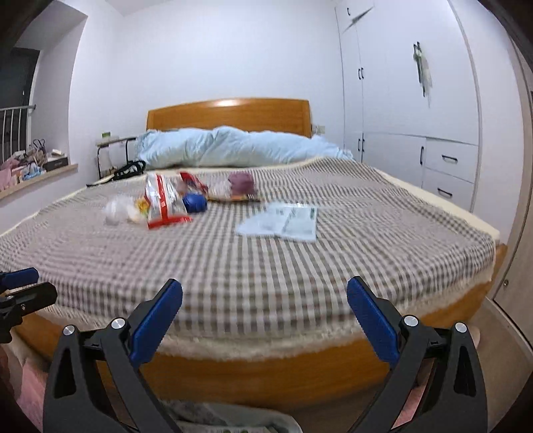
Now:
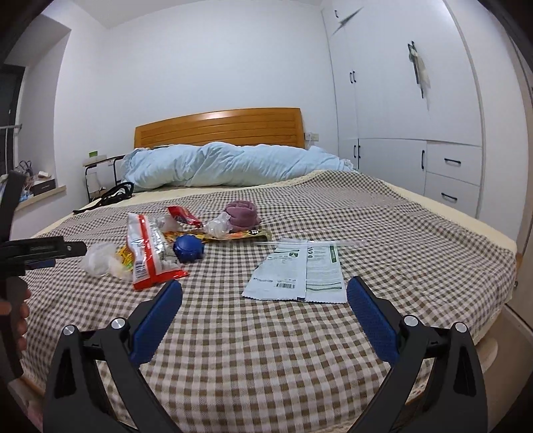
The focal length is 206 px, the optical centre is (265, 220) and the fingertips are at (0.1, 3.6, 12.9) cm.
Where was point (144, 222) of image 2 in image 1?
[161, 180]
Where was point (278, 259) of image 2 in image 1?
[266, 214]
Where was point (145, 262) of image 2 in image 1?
[159, 208]
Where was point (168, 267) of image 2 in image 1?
[178, 212]
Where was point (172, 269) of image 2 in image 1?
[181, 215]
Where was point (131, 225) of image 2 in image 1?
[149, 181]
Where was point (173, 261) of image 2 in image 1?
[181, 209]
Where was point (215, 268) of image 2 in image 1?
[214, 218]
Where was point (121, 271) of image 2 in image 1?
[138, 216]
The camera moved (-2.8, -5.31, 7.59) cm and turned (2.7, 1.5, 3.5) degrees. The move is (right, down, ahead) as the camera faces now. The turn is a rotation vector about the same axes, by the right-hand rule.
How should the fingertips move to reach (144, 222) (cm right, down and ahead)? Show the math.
In image 1: (161, 180)
Lens distortion: too large to triangulate
Depth ≈ 28.4 cm
Right of the camera ≈ -19.0 cm
Down from the camera ≈ 0.4 cm
From the fingertips = (right, down, depth) − fingertips = (-19.0, 0.4, 28.4) − (0.1, 3.6, 12.9) = (-19.1, -3.2, 15.5) cm
Between the fingers? no
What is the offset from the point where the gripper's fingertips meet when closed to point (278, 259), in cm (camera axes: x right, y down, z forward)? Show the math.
In image 1: (266, 214)
Lens distortion: small
Without the rotation = (266, 214) rotated by (-2.7, -1.5, -3.5) degrees = (261, 224)
Parallax in y = 224 − 259 = -35 px
Pixels from centre = 224 − 220 = 4 px
Depth = (focal length × move down − pixels from centre × move ahead) / parallax = (206 × (-5.31) − 4 × 7.59) / (-35) = (-1093.86 − 30.36) / (-35) = -1124.22 / (-35) = 32.1 cm
Right of the camera = (x − centre x) × depth / focal length = (278 − 265) × 32.1 / 206 = 2.0 cm
Down from the camera = (y − centre y) × depth / focal length = (259 − 220) × 32.1 / 206 = 6.1 cm
From the fingertips = (right, down, depth) − fingertips = (2.0, 6.1, 32.1) − (0.1, 3.6, 12.9) = (1.9, 2.5, 19.2) cm
Between the fingers? no
